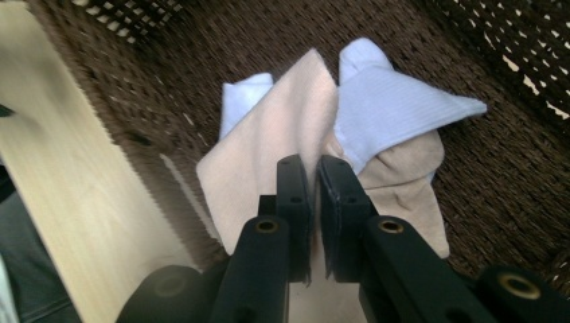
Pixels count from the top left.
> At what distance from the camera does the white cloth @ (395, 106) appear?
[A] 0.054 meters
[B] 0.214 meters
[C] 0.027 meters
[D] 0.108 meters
B
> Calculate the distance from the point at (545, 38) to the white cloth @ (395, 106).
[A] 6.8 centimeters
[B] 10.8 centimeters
B
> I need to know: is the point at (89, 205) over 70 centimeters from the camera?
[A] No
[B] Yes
A
